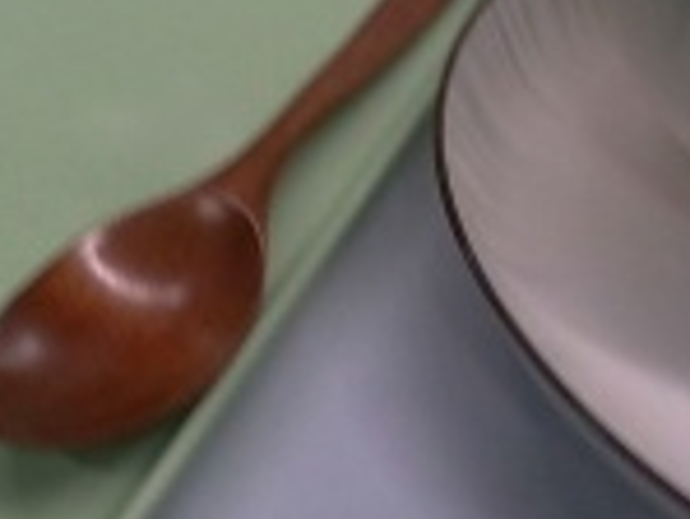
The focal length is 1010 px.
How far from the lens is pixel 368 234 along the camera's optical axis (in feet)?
0.69

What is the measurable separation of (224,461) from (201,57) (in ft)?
0.34

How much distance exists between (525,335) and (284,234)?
0.215 feet

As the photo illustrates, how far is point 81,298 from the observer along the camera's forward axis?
6.83 inches

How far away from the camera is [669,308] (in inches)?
7.78

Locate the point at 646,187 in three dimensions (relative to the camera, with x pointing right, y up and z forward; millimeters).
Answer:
(62, 15, 218)

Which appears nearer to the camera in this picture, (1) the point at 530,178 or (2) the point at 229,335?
(2) the point at 229,335

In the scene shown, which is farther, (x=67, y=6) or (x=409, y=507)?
(x=67, y=6)

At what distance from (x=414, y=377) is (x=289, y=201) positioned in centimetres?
4.7

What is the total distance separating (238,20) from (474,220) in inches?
3.81

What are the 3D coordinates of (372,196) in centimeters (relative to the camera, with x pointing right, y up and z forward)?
(0.5, 1.3, 21.7)

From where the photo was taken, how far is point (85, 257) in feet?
0.59

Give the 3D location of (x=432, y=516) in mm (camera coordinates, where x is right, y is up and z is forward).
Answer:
(15, -44, 175)

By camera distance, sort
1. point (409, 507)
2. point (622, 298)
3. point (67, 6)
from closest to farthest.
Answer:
point (409, 507) < point (622, 298) < point (67, 6)

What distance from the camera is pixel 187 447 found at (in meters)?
0.17

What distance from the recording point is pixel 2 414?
160 mm

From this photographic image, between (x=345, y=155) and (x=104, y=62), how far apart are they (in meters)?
0.06

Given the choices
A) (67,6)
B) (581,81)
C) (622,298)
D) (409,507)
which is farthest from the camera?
(67,6)

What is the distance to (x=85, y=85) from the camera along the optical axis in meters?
0.23

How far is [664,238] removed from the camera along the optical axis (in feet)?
0.69

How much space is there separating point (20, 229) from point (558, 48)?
122 mm

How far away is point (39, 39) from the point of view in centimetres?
24.0

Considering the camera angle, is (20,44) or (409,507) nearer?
(409,507)
